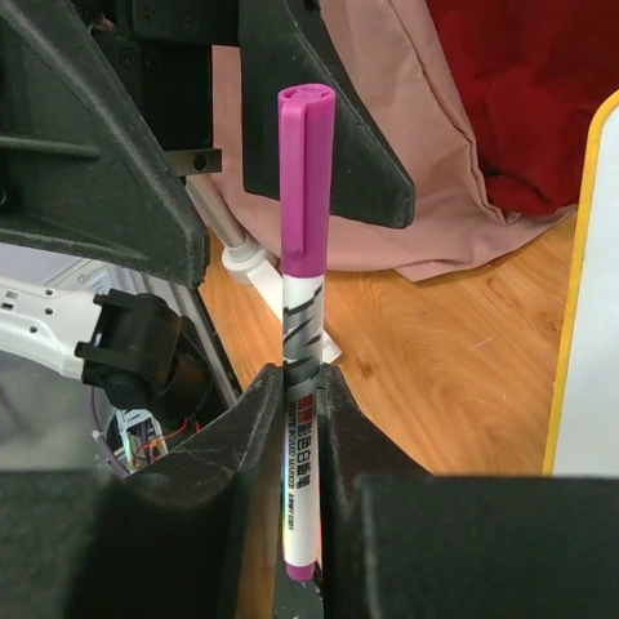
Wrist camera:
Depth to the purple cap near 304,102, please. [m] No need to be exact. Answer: That's 0.11 m.
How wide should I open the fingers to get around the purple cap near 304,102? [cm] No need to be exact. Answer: It measures about 1 cm.
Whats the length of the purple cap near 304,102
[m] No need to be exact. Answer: Best guess, 0.04 m.
